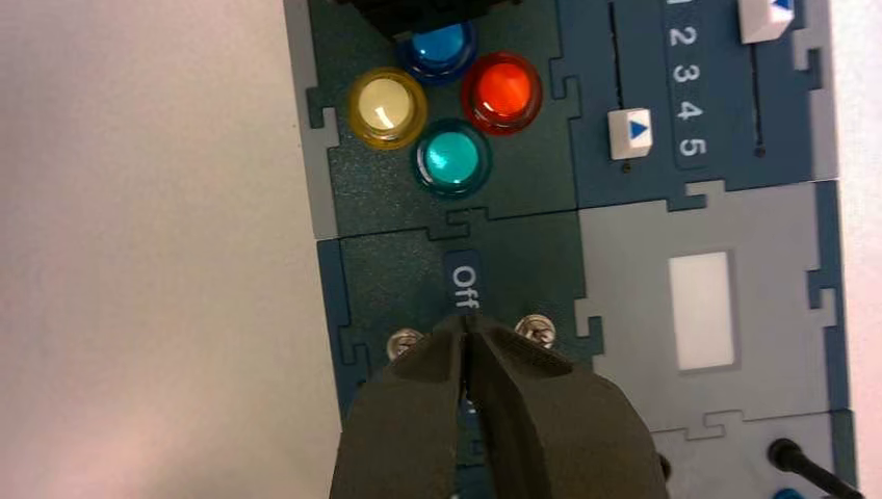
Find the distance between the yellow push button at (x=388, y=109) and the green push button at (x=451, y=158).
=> around 3.1 cm
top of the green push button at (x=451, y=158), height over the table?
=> around 9.4 cm
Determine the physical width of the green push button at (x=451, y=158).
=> around 3.0 cm
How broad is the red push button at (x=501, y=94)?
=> around 3.1 cm
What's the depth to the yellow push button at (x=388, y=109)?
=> around 17.2 cm
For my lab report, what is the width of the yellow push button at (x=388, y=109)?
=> around 3.1 cm
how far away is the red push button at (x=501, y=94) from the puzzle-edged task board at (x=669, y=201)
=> around 8.2 cm
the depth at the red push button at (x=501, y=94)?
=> around 17.1 cm
